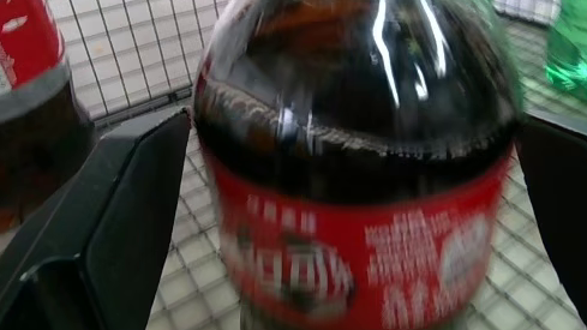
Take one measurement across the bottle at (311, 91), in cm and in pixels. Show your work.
Actual size: about 6.0 cm
Opposite edges: (195, 91), (521, 91)
Apparent size = 521 - 195 = 326 px
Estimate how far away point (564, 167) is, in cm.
8.1
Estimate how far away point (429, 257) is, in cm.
8.1
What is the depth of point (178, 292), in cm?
17.2
